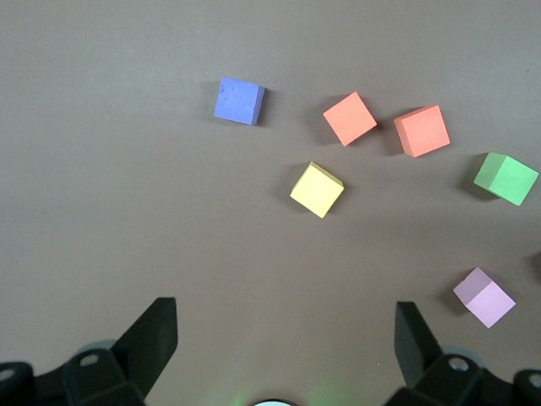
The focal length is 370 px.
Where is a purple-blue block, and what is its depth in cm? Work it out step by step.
Pixel: (240, 98)
Opposite edges: (218, 96), (260, 106)
Span in pixels = √((260 - 218)² + (106 - 96)²) = 43 px
True span ≈ 6.5 cm
Depth = focal length × true span / span in pixels = 370 × 6.5 / 43 = 55.9 cm
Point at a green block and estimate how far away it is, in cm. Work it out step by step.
Pixel: (504, 176)
Opposite edges: (483, 165), (528, 189)
Span in pixels = √((528 - 483)² + (189 - 165)²) = 51 px
True span ≈ 7.8 cm
Depth = focal length × true span / span in pixels = 370 × 7.8 / 51 = 56.6 cm
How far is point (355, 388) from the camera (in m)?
0.708
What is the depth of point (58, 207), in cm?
65.6
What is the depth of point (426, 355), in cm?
11.4
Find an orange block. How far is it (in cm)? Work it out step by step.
Pixel: (423, 132)
Opposite edges: (415, 110), (429, 151)
Span in pixels = √((429 - 415)² + (151 - 110)²) = 43 px
True span ≈ 6.6 cm
Depth = focal length × true span / span in pixels = 370 × 6.6 / 43 = 56.8 cm
